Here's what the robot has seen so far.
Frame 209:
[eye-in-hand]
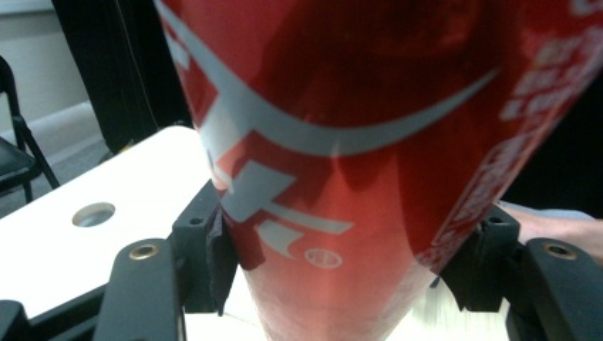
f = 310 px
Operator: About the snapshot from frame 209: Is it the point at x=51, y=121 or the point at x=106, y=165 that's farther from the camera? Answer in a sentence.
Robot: Ranking the point at x=51, y=121 and the point at x=106, y=165 by depth, the farther comes out as the point at x=51, y=121.
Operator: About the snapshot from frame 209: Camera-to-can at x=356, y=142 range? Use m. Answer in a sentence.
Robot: From the lens, the can at x=356, y=142 is about 0.040 meters away.
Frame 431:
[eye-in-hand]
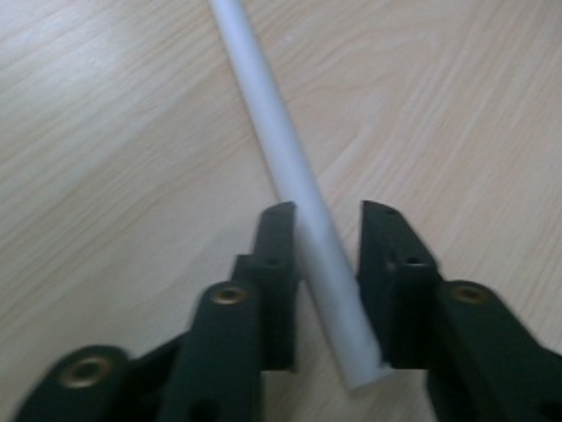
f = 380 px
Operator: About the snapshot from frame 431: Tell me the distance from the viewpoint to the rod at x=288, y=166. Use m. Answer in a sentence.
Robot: The rod at x=288, y=166 has a depth from the camera of 0.125 meters.
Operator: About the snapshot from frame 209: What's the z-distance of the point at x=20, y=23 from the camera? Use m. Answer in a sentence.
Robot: In camera coordinates, the point at x=20, y=23 has a depth of 1.252 meters.
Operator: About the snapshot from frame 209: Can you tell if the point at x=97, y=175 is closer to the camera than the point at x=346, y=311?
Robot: no
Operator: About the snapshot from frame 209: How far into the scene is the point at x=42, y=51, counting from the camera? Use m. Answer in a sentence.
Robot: The distance between the camera and the point at x=42, y=51 comes out to 1.353 meters.
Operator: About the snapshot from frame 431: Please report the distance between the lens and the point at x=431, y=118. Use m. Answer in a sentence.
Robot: The point at x=431, y=118 lies at roughly 0.137 meters from the camera.
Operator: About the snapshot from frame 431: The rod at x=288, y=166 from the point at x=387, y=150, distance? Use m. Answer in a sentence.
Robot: distance from the rod at x=288, y=166 to the point at x=387, y=150 is roughly 0.036 meters
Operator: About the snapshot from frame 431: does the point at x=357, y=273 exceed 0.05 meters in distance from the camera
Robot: yes
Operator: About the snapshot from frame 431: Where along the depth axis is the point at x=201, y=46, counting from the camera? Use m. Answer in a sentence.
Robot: The distance between the camera and the point at x=201, y=46 comes out to 0.155 meters.
